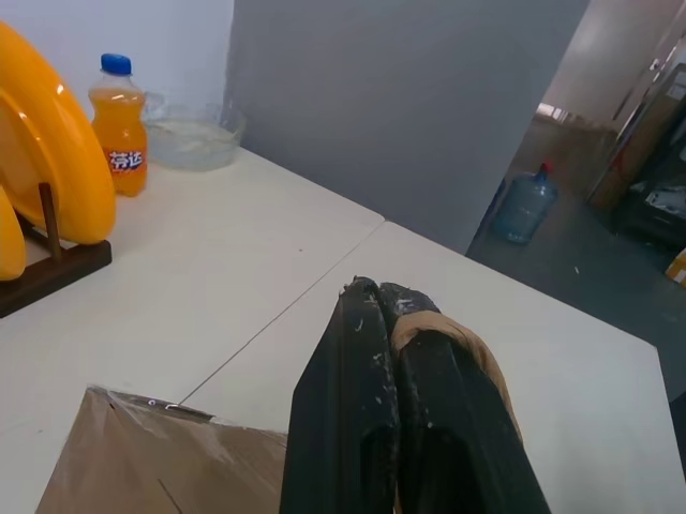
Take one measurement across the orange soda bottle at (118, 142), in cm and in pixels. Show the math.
Actual size ~ 16.0 cm
Endpoints: (114, 54), (121, 193)
Size in pixels = sqrt((121 - 114)**2 + (193 - 54)**2) = 139 px
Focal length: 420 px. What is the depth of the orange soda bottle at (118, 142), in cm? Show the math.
Depth = focal length * actual size / size in pixels = 420 * 16.0 / 139 = 48.3 cm
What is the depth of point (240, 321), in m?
0.40
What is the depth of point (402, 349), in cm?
6.7
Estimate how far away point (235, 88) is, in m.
0.78
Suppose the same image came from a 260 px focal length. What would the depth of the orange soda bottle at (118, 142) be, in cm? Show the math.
Depth = focal length * actual size / size in pixels = 260 * 16.0 / 139 = 29.9 cm
